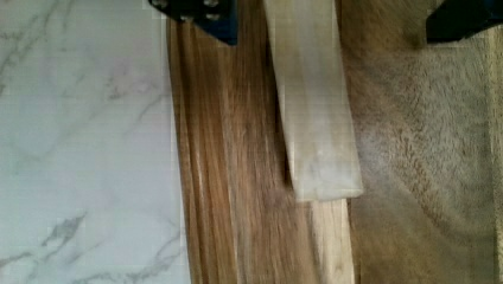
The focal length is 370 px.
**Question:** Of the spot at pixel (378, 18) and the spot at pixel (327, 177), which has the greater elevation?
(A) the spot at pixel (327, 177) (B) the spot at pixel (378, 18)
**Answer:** A

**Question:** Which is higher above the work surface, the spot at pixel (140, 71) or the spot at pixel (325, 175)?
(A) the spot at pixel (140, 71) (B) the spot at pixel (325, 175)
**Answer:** B

